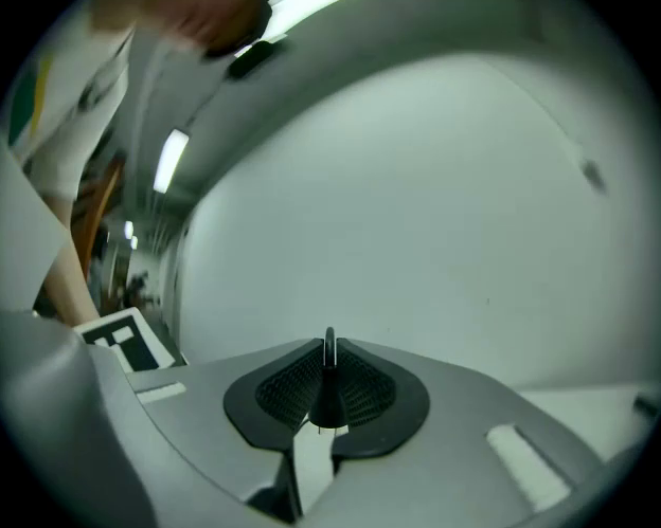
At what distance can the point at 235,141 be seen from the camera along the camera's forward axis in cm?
137.4

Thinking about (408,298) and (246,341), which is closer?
(408,298)

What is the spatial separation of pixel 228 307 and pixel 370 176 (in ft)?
3.293

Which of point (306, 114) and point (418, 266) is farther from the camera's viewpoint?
point (306, 114)

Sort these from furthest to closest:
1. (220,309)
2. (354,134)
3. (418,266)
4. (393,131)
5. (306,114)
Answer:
(220,309), (306,114), (354,134), (393,131), (418,266)

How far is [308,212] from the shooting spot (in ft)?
1.949

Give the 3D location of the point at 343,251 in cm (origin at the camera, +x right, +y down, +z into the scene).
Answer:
(4.1, -4.0, 49.5)

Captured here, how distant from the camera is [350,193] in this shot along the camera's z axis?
50.6 centimetres

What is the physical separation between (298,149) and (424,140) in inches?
22.79

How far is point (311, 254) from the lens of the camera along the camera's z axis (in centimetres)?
56.0

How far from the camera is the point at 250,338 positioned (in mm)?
701

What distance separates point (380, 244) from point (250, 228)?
71.2 centimetres

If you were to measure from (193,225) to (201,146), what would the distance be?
0.991 meters

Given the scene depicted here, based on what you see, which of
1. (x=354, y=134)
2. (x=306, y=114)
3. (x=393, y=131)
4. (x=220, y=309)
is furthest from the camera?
(x=220, y=309)

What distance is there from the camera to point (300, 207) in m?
0.622

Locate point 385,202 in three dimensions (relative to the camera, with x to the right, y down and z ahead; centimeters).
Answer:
(16.1, -18.2, 44.0)

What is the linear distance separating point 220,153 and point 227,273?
167.6 cm

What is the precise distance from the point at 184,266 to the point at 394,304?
2343 millimetres

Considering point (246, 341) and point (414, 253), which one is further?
point (246, 341)

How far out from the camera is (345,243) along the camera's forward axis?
0.495 m

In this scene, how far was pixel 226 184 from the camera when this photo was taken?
117.5 cm

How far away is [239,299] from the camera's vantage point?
0.787 m

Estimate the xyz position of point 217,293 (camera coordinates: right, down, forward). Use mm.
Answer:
(-774, 206, 956)
